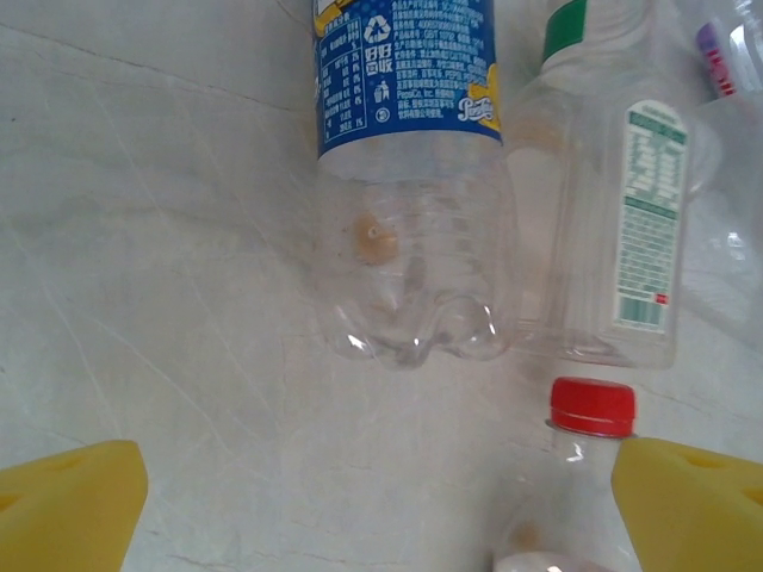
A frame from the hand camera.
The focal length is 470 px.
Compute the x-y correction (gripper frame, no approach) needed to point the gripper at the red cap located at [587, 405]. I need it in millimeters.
The in-plane displacement from the gripper axis to the red cap located at [587, 405] amounts to 76 mm right and 40 mm down.
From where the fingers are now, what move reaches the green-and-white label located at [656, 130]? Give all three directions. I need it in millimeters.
Your fingertips get to the green-and-white label located at [656, 130] if you move the hand 93 mm right, 52 mm up and 94 mm forward.
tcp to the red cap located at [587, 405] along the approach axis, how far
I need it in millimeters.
Depth-wise, along the approach, the red cap located at [587, 405] lies in front of the fingers by 65 mm.
